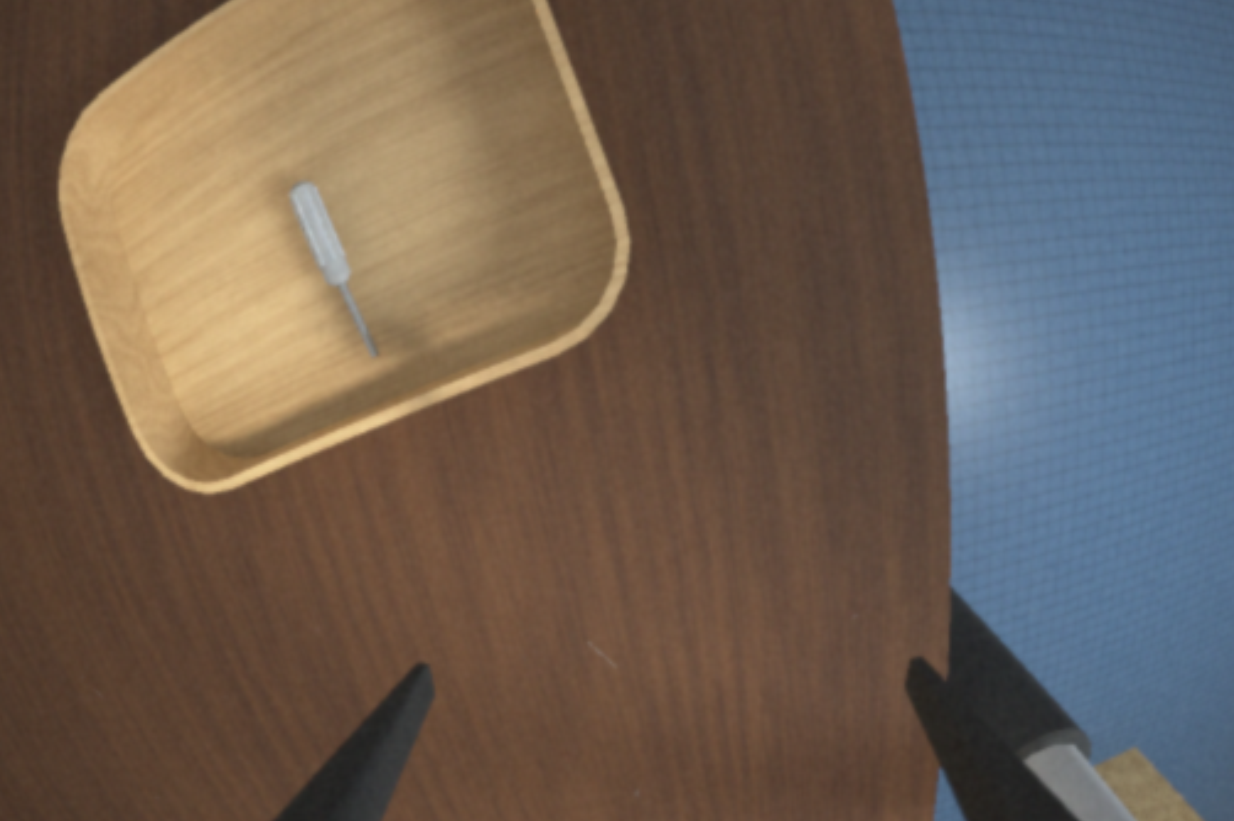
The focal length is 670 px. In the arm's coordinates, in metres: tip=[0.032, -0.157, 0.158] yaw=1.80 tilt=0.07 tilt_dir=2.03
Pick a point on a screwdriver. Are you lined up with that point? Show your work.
Screwdriver: pixel (328, 249)
Spot straight below the gripper: (642, 456)
Error right in the picture: about -0.129 m
Error up in the picture: about 0.097 m
Picture right, in the arm's axes = (cos(yaw), sin(yaw)) = (cos(1.80), sin(1.80)) = (-0.227, 0.974)
Picture up, in the arm's axes = (-sin(yaw), cos(yaw)) = (-0.974, -0.227)
Move = error right * picture right + error up * picture up = -0.129 * (-0.227, 0.974) + 0.097 * (-0.974, -0.227) = (-0.065, -0.148) m
Target = tip + move = (0.032, -0.157) + (-0.065, -0.148) = (-0.033, -0.305) m
Length of the move = sqrt((-0.065)^2 + (-0.148)^2) = 0.162 m
Lined up (within 0.02 m)? 0.162 >= 0.02, so no
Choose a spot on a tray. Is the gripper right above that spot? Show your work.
Tray: pixel (399, 180)
Spot straight below the gripper: (642, 456)
Error right in the picture: about -0.100 m
Error up in the picture: about 0.124 m
Picture right, in the arm's axes = (cos(yaw), sin(yaw)) = (cos(1.80), sin(1.80)) = (-0.227, 0.974)
Picture up, in the arm's axes = (-sin(yaw), cos(yaw)) = (-0.974, -0.227)
Move = error right * picture right + error up * picture up = -0.100 * (-0.227, 0.974) + 0.124 * (-0.974, -0.227) = (-0.098, -0.126) m
Target = tip + move = (0.032, -0.157) + (-0.098, -0.126) = (-0.066, -0.283) m
Length of the move = sqrt((-0.098)^2 + (-0.126)^2) = 0.160 m
Lined up (within 0.02 m)? 0.160 >= 0.02, so no
